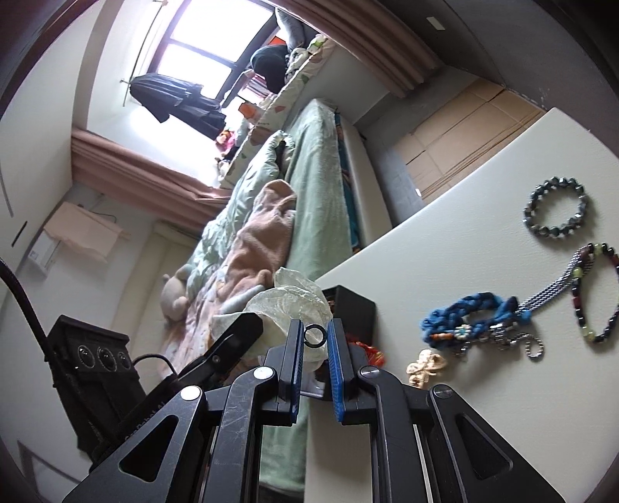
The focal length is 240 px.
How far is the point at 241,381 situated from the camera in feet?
0.24

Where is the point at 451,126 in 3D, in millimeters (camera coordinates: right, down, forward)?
(632, -640, 818)

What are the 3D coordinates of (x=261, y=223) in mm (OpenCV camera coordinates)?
(-127, -106, 570)

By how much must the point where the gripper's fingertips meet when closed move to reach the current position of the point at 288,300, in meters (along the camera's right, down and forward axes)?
(-0.016, -0.016, 0.013)

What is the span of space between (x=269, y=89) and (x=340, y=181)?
52.91 inches

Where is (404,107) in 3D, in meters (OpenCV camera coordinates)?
(0.574, -1.006, 1.182)

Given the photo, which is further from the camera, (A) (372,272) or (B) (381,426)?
(A) (372,272)

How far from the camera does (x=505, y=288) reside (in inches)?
5.79

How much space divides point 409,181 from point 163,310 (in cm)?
176.6

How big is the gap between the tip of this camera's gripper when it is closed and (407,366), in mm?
125

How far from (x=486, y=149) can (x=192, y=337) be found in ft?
5.13

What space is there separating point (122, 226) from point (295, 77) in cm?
217.5

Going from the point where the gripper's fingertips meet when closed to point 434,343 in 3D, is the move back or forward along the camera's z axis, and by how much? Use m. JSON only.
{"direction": "forward", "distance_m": 0.036}

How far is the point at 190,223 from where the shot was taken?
2.14 m

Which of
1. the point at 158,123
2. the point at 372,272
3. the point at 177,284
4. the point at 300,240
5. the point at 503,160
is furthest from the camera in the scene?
the point at 158,123

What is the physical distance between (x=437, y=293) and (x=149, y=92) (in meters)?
2.44

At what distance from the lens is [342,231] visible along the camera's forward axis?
540 mm

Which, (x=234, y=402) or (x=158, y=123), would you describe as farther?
(x=158, y=123)

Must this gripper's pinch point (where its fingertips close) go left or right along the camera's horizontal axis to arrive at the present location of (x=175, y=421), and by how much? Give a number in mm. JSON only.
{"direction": "left", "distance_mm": 43}

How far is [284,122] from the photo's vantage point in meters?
1.46

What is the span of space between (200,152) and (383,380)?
263.2cm

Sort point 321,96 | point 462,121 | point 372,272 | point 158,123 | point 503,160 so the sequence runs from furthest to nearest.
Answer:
point 158,123, point 321,96, point 462,121, point 372,272, point 503,160

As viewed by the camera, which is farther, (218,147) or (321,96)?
(218,147)

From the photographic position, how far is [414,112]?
3.567 feet

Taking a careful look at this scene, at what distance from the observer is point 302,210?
0.58 metres

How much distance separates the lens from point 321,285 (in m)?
0.37

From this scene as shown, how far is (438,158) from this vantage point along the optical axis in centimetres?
84.4
